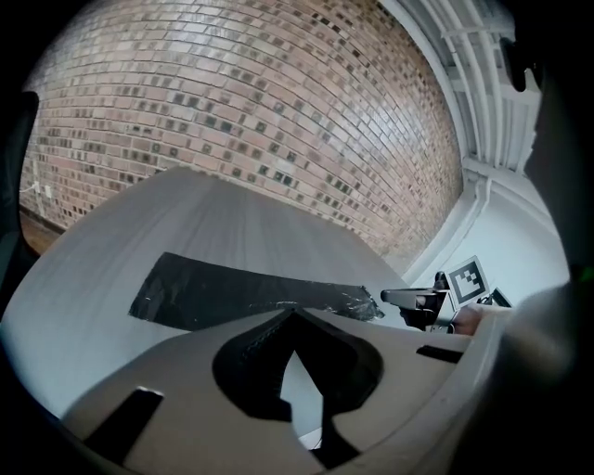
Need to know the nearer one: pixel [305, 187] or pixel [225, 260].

It's pixel [225, 260].

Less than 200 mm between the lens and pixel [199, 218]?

No.

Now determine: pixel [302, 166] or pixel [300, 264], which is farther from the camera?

Pixel [302, 166] is further.

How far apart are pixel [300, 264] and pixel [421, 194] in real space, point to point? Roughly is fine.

Around 1558 mm.

